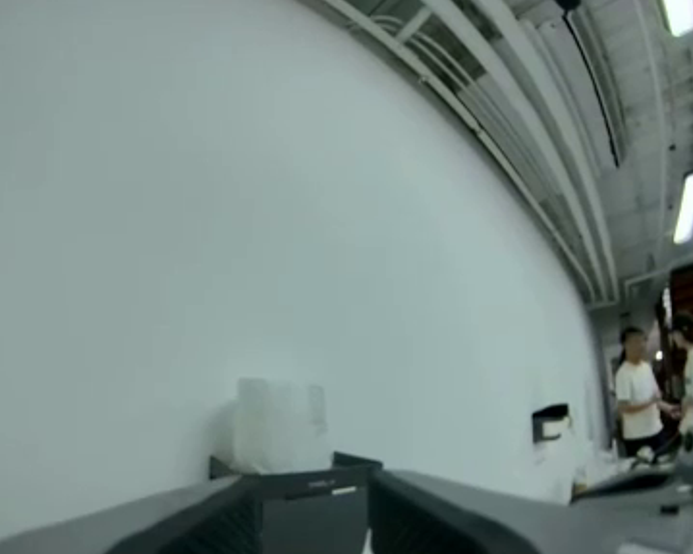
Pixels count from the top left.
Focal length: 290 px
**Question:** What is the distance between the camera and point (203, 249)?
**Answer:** It's about 38.6 centimeters away.

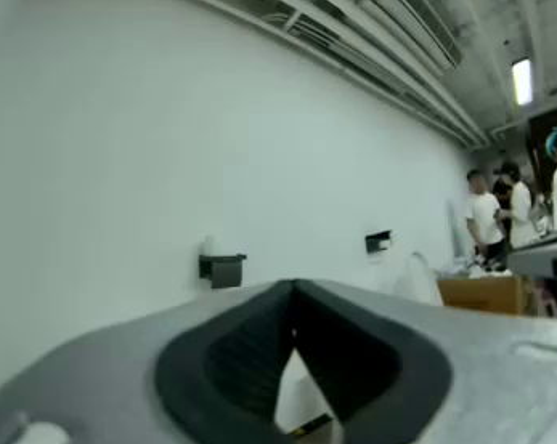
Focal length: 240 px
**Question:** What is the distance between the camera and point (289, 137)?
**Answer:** It's about 159.1 centimeters away.

